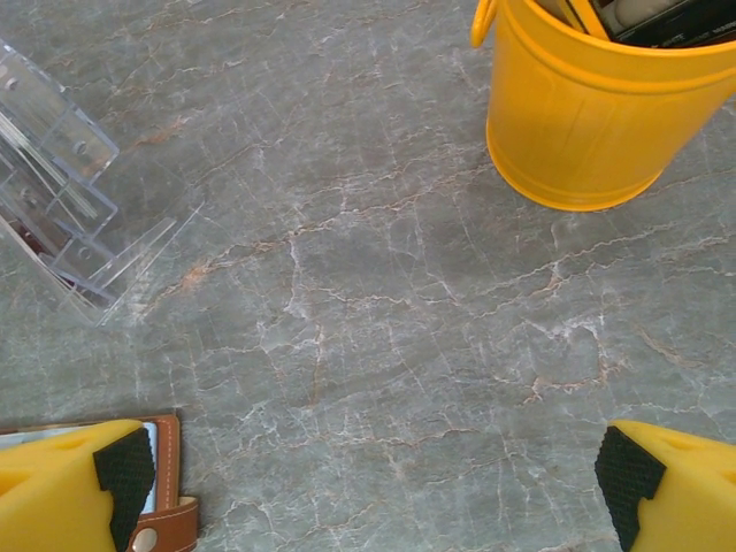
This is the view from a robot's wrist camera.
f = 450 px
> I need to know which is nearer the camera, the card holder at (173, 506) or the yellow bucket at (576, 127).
yellow bucket
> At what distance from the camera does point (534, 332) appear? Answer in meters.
0.215
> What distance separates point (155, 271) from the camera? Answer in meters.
0.264
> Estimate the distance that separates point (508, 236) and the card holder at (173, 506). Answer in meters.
0.217
